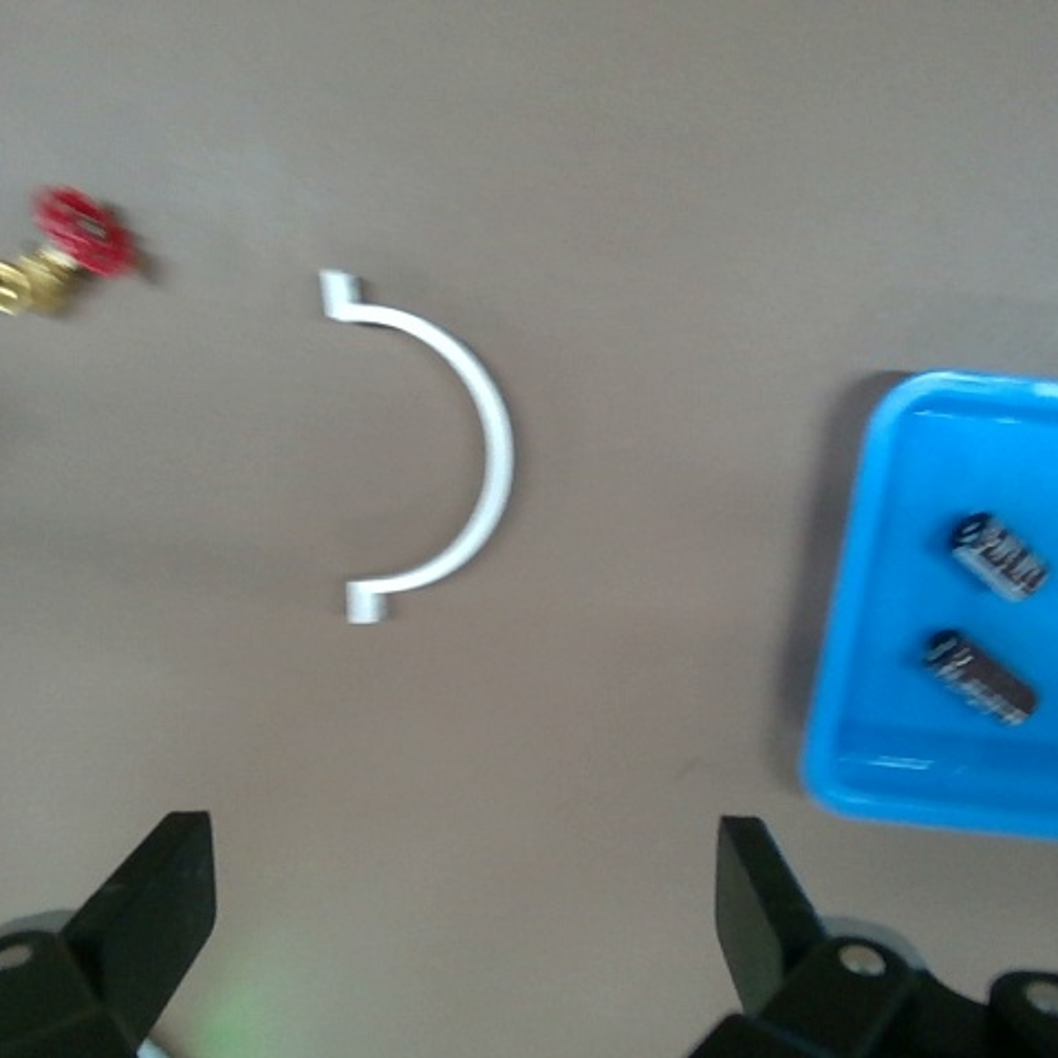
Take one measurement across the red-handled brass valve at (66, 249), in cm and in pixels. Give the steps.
True span ≈ 7.8 cm
Opposite edges: (6, 314), (104, 210)
Apparent span = sqrt((104 - 6)^2 + (314 - 210)^2) = 143 px
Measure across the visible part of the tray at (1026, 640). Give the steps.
True span ≈ 26.4 cm
Opposite edges: (1006, 831), (1054, 382)
Apparent span = sqrt((1054 - 1006)^2 + (831 - 382)^2) = 452 px
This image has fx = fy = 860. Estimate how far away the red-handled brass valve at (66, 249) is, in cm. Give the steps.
Depth = focal length * true span / apparent span = 860 * 7.8 / 143 = 46.9 cm
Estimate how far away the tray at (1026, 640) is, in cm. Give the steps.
Depth = focal length * true span / apparent span = 860 * 26.4 / 452 = 50.2 cm
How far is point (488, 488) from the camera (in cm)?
48.2
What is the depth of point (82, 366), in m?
0.50
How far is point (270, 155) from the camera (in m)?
0.46
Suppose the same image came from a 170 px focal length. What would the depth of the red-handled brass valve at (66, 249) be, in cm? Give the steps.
Depth = focal length * true span / apparent span = 170 * 7.8 / 143 = 9.3 cm
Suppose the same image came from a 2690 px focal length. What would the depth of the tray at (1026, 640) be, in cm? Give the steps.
Depth = focal length * true span / apparent span = 2690 * 26.4 / 452 = 157.1 cm
